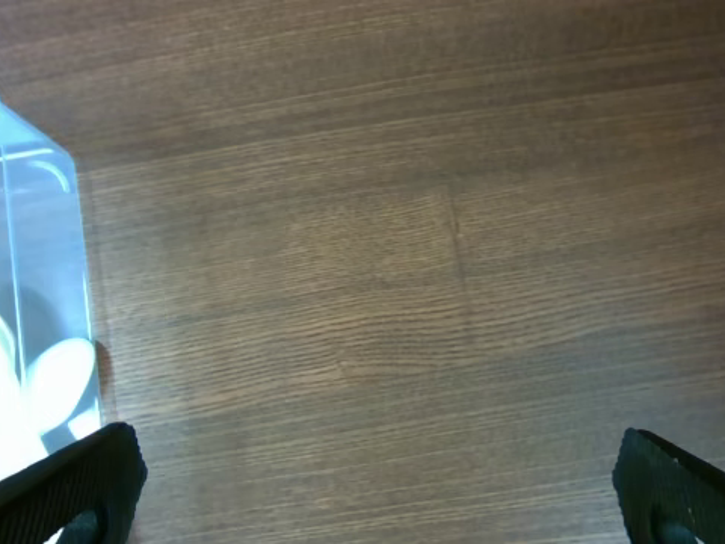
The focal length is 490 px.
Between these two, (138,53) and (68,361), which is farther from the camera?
(138,53)

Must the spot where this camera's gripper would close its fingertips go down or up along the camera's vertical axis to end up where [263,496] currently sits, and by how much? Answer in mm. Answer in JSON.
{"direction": "down", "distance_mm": 84}

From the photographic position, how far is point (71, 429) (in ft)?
0.847

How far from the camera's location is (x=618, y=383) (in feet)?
0.866

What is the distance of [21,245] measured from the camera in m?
0.284

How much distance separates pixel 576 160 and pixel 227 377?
0.236 meters

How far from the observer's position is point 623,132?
28.9 cm

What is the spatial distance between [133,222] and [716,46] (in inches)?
14.68

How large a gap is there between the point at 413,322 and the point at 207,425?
0.408 feet

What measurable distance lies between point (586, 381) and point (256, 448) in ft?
0.601

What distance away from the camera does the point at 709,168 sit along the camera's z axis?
11.17 inches

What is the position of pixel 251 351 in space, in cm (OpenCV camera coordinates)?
(-6.1, 4.4, 27.2)

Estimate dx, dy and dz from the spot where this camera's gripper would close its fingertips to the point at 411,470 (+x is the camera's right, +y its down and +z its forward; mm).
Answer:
(23, 71, 164)

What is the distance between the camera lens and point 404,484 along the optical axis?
0.846ft

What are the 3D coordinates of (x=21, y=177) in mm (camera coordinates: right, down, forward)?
(-197, -55, 288)

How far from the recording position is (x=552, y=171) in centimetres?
28.6

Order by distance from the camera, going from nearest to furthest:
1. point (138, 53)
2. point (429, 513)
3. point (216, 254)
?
point (429, 513) < point (216, 254) < point (138, 53)

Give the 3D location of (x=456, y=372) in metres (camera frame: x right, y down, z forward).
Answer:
(0.052, 0.055, 0.267)

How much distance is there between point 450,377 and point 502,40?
209 mm

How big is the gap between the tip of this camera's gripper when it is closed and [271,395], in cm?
18.3

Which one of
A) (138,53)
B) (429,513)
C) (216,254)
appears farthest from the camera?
(138,53)

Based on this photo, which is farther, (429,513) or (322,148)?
(322,148)

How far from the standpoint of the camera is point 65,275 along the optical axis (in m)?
0.280

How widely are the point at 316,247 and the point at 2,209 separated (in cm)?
18.3

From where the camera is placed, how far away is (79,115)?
29.9cm

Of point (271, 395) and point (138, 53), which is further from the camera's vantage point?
point (138, 53)

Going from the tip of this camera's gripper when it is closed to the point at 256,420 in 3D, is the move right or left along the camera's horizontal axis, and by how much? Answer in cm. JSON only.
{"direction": "left", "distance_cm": 6.0}
